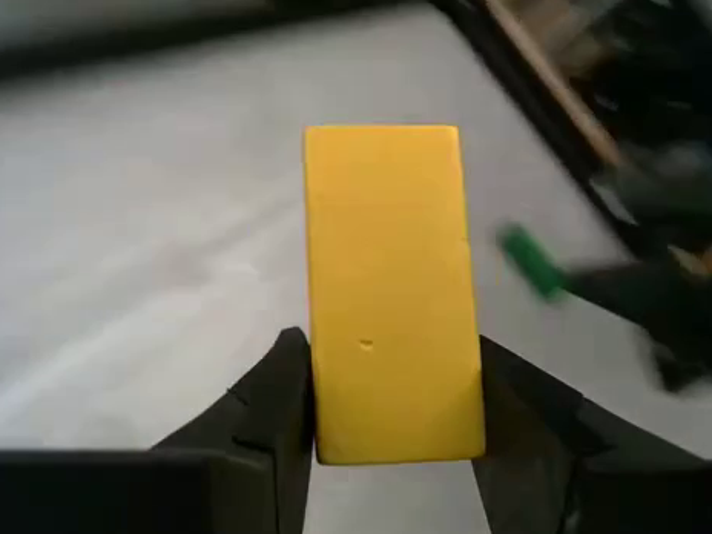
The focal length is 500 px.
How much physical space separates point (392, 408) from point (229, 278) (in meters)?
0.210

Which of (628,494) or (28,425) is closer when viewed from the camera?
(628,494)

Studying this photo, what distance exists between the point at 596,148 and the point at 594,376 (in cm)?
31.2

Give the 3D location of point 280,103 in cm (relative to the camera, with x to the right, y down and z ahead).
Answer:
(-5.7, -12.0, 36.4)

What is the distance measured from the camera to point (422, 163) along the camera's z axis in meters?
0.096

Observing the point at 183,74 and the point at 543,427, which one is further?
the point at 183,74

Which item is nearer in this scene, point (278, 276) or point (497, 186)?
point (278, 276)

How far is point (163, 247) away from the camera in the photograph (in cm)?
26.4

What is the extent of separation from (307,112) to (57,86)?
17.1 cm

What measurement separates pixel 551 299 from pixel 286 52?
0.314m

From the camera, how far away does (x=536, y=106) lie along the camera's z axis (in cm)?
59.2

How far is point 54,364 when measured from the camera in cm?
21.1

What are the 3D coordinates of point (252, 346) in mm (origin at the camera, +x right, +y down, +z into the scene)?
(-57, 43, 270)

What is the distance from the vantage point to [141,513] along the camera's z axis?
0.035m

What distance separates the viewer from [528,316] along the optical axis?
0.428 metres

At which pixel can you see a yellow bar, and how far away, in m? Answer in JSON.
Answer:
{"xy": [390, 290], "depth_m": 0.090}

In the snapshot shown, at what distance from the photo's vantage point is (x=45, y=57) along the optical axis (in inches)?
10.46

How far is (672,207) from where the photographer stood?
204 millimetres
